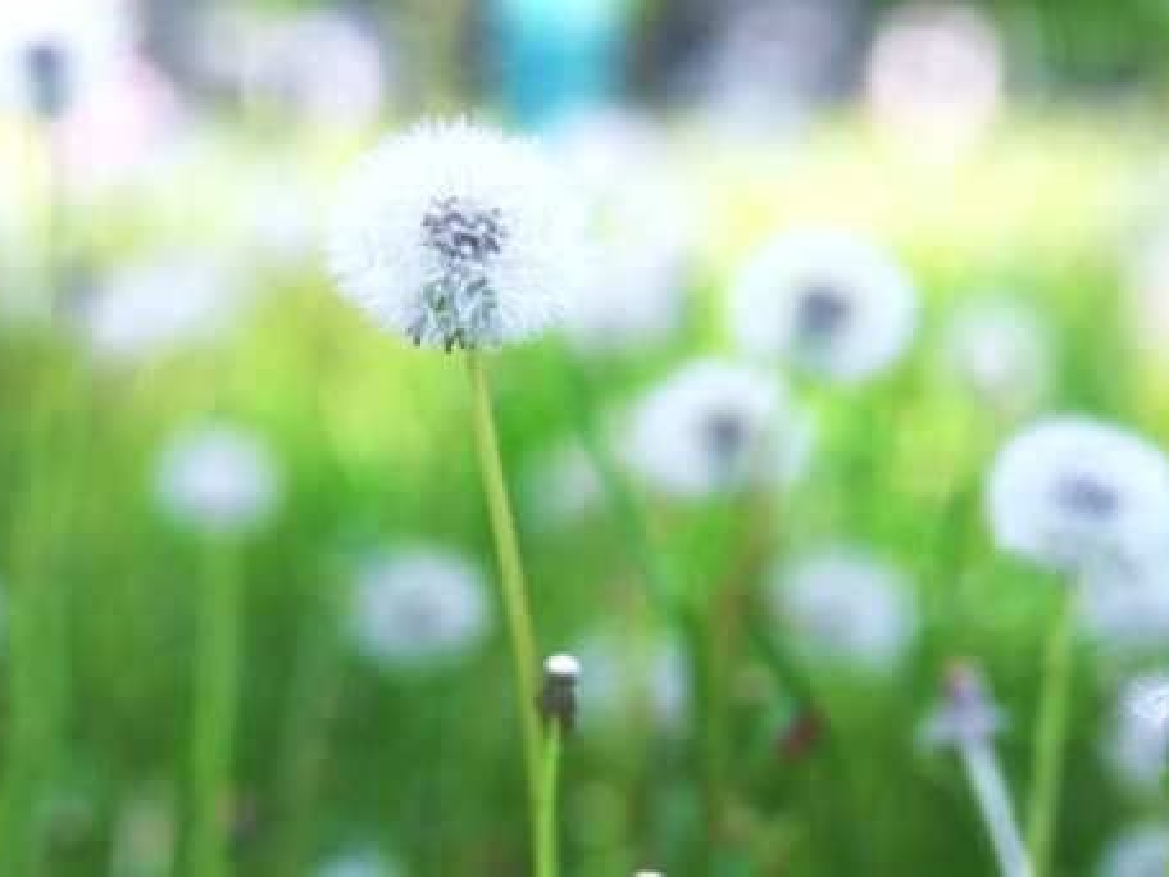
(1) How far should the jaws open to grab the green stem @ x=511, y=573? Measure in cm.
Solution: 0.4
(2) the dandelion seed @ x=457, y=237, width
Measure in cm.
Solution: 4.5
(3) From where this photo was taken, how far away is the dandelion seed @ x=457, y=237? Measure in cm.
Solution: 49.3
